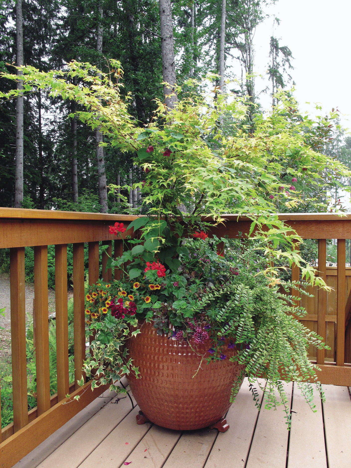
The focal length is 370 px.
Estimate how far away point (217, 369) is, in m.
1.681
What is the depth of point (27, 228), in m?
1.490
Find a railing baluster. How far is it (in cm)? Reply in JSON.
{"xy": [18, 337], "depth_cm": 147.4}
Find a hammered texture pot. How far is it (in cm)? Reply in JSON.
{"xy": [179, 380], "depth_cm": 165.8}
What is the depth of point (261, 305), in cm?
168.8
